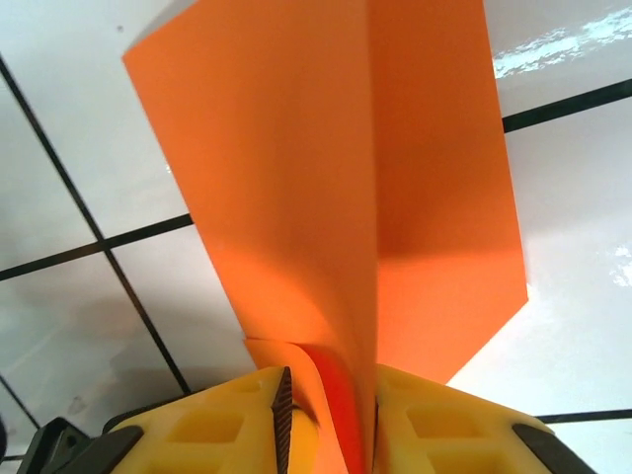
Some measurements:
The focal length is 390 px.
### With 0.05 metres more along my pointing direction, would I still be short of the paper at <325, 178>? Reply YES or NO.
NO

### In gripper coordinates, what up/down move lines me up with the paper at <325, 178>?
0.040 metres up

